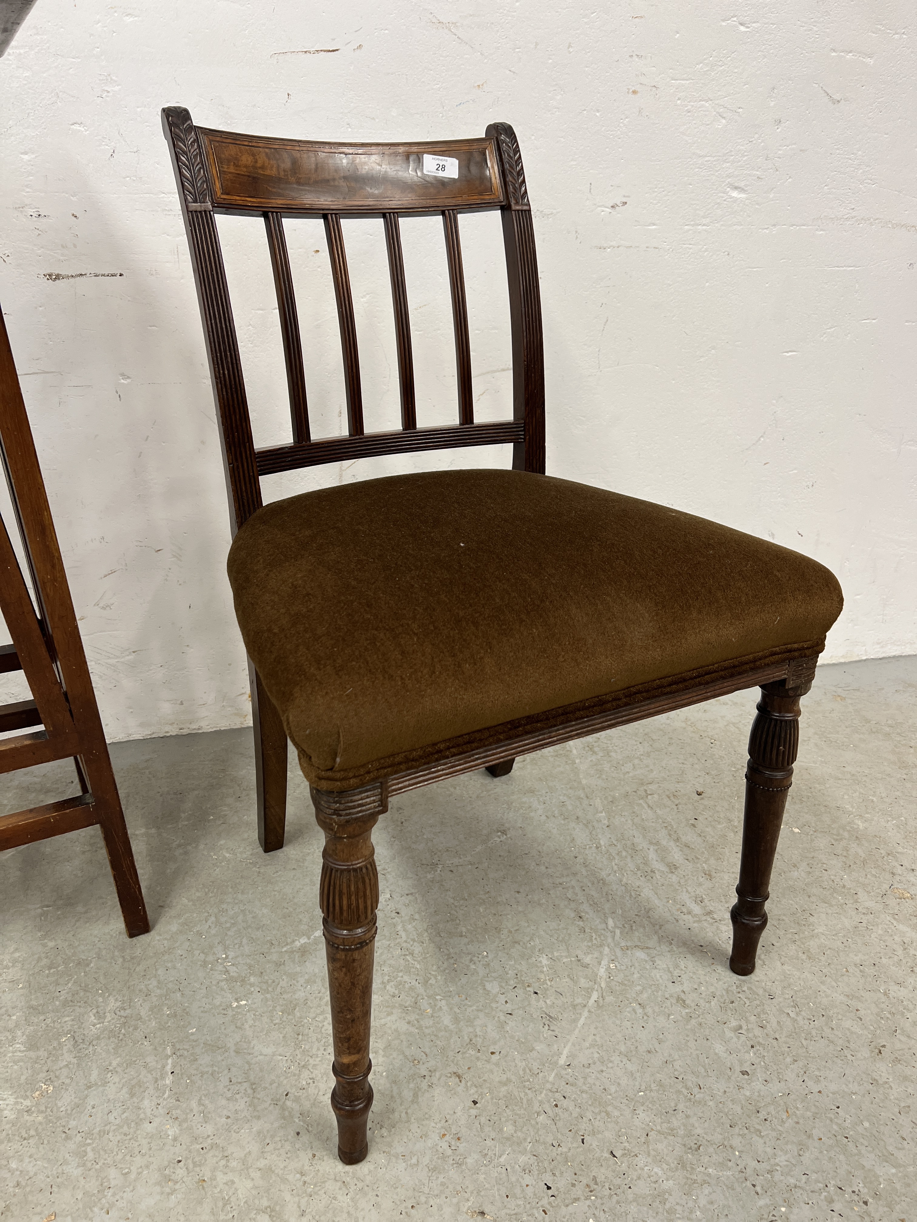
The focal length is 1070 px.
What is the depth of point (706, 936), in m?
1.239
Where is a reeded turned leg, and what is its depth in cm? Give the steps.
Position in the image: (349, 949)
Endpoints: (349, 792), (352, 1162)
Size in pixels = sqrt((352 - 349)^2 + (1162 - 792)^2) = 370 px
True size: about 30.6 cm
Distance from the camera = focal length * true size / size in pixels = 1070 * 30.6 / 370 = 88.5 cm
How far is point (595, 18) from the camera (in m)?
1.497
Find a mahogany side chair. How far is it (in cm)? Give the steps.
Position in the image: (456, 561)
Endpoints: (295, 143), (735, 972)
Size in pixels = sqrt((735 - 295)^2 + (972 - 143)^2) = 939 px
True size: about 84.3 cm
Distance from the camera = focal length * true size / size in pixels = 1070 * 84.3 / 939 = 96.1 cm
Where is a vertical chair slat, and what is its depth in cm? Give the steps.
Position in the image: (289, 328)
Endpoints: (274, 213), (303, 440)
Size in pixels = sqrt((303 - 274)^2 + (440 - 213)^2) = 229 px
True size: about 25.0 cm
Distance from the camera = focal length * true size / size in pixels = 1070 * 25.0 / 229 = 116.8 cm
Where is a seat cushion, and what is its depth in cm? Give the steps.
Position in the image: (497, 607)
Endpoints: (242, 632), (839, 588)
Size in pixels = sqrt((839 - 242)^2 + (632 - 588)^2) = 599 px
True size: about 51.4 cm
Distance from the camera = focal length * true size / size in pixels = 1070 * 51.4 / 599 = 91.8 cm
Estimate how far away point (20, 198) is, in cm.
136.3
